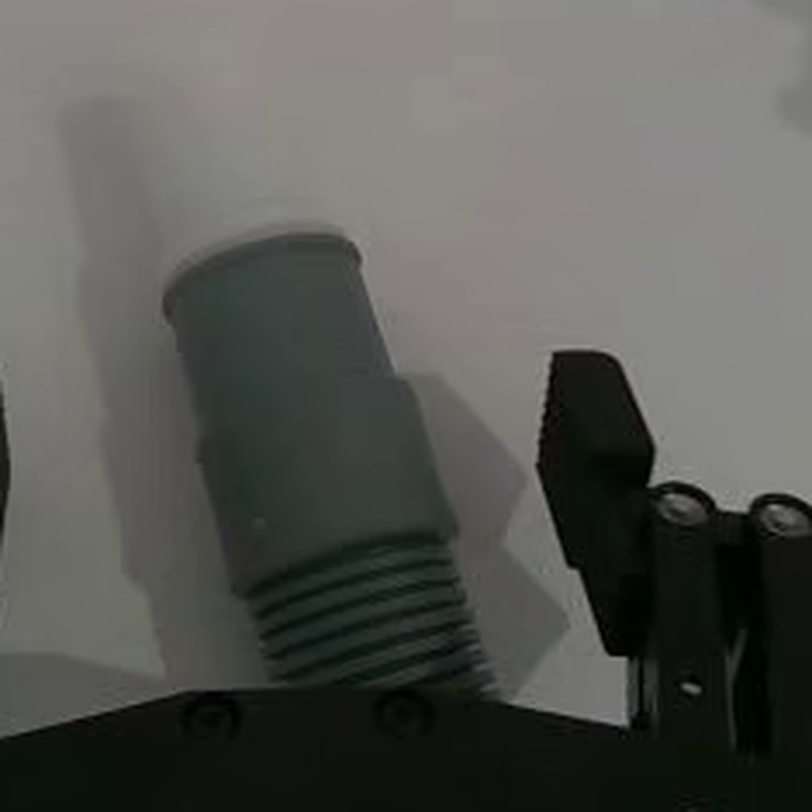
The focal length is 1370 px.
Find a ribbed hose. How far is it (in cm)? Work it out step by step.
Pixel: (381, 613)
Endpoints: (270, 669), (468, 606)
Size in pixels = √((468 − 270)² + (669 − 606)²) = 208 px
True size ≈ 2.6 cm
Distance = focal length × true size ÷ size in pixels = 1370 × 2.6 ÷ 208 = 17.1 cm
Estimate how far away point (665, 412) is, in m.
0.202
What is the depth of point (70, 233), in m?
0.211
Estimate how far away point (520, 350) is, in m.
0.205
